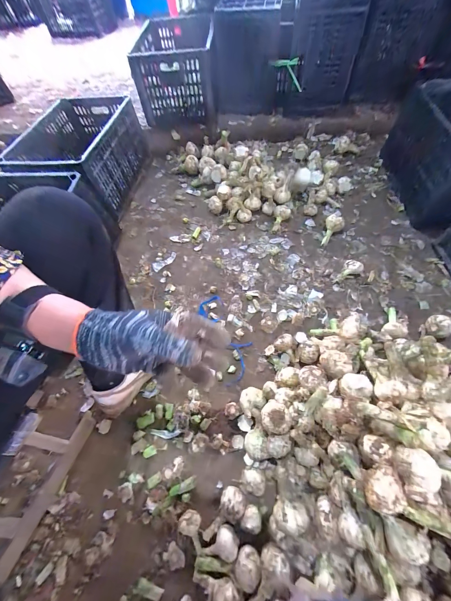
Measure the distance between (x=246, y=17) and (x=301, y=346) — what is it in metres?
1.054

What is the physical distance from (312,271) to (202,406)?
19.51 inches

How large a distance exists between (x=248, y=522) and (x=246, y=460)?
0.319ft

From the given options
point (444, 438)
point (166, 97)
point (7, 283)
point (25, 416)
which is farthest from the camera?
point (166, 97)

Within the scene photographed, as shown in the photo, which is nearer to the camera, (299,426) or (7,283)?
(7,283)

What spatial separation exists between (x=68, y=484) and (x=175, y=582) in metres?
0.287

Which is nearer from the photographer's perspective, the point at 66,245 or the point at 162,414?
the point at 66,245

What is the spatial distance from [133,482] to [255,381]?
0.337 metres

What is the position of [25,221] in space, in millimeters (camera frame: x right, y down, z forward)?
(-305, -121, 355)

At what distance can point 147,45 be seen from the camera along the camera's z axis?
97.0 centimetres

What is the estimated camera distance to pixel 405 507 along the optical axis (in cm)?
30.2

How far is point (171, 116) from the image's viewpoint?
952 mm

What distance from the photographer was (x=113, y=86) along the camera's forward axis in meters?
1.215

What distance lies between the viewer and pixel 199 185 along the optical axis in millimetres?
920

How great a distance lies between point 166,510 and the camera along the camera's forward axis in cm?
46.4

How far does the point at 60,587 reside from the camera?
0.426 metres

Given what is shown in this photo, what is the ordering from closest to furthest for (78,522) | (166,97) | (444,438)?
1. (444,438)
2. (78,522)
3. (166,97)

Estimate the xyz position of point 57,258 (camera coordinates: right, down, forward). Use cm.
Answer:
(-28.0, -7.0, 38.8)

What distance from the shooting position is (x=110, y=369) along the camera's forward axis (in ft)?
0.821

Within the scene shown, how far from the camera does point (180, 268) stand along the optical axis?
75.1 centimetres

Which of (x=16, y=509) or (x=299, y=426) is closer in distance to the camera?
(x=299, y=426)

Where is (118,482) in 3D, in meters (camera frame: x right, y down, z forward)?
(-0.231, 0.394, 0.502)

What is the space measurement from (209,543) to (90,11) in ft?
8.682
